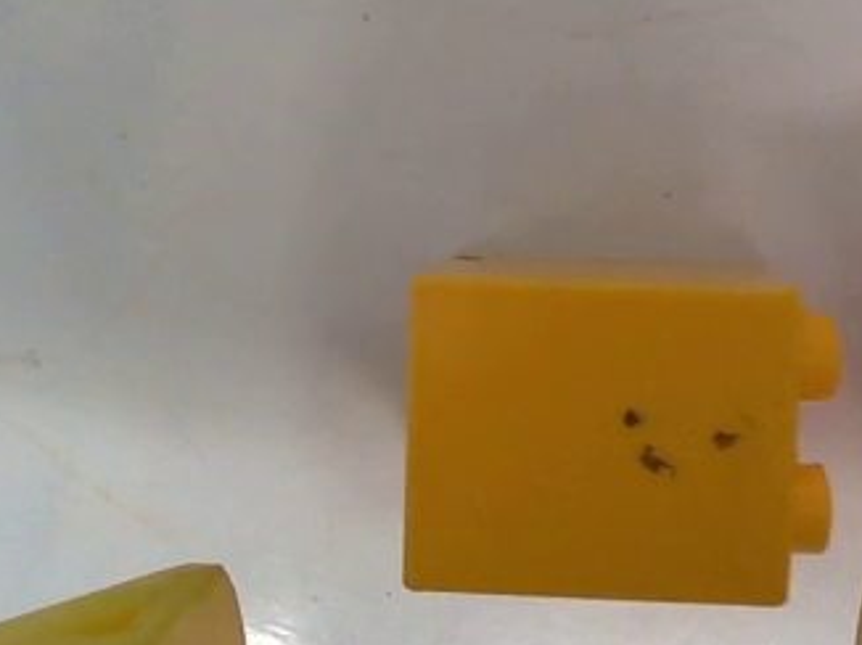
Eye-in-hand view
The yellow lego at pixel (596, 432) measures 4 centimeters across.
